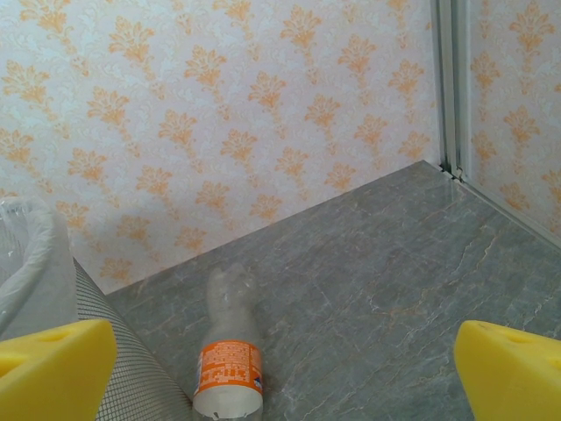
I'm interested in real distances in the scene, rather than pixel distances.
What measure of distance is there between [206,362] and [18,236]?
20.9cm

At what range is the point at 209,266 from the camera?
582mm

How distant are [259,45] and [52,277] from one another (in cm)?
39.3

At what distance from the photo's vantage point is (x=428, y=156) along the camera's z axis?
626mm

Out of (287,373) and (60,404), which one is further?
(287,373)

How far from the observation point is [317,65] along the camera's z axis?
500mm

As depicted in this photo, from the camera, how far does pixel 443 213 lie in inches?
19.95

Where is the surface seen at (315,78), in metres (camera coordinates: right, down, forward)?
(0.046, -0.192, 0.509)

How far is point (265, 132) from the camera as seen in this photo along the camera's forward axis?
536mm

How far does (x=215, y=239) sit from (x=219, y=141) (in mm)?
183

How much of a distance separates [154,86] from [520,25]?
0.461 metres

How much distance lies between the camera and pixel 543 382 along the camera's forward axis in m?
0.064

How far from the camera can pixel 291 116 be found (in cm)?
53.1

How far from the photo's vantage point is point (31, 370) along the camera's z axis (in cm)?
6.5

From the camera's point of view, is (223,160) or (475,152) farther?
(475,152)

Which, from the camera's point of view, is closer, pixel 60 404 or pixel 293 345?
pixel 60 404

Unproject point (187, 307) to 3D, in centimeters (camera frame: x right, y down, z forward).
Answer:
(-14.8, 15.2, 52.2)
